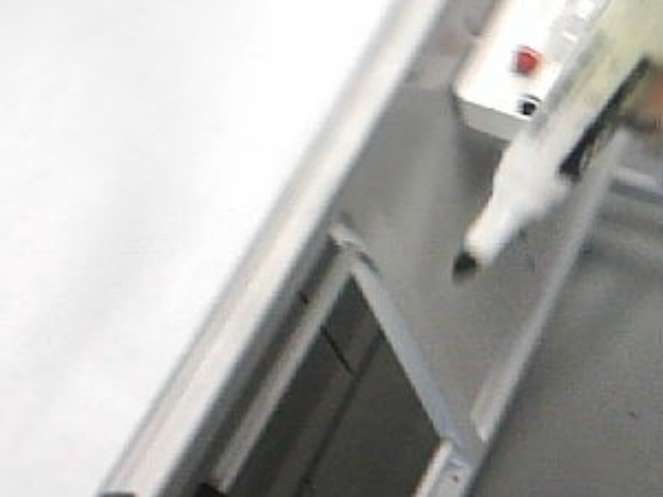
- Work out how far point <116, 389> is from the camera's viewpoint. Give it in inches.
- 14.3 inches.
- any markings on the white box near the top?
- a red spot and a black spot
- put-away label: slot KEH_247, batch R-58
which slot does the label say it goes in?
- KEH_247
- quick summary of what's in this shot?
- A blurry close-up of a pen-like object with a black tip over a grey tray, with a white box behind it and a bright white surface on the left.
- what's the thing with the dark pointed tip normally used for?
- It looks like a marker, which is normally used for writing or drawing.
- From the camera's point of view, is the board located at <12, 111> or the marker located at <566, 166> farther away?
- The board.
